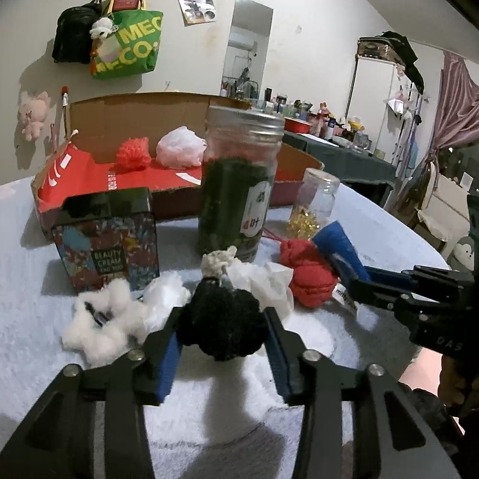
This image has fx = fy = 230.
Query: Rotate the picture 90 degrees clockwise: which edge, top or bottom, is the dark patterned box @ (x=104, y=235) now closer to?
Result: top
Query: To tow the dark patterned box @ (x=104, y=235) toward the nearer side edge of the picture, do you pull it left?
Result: yes
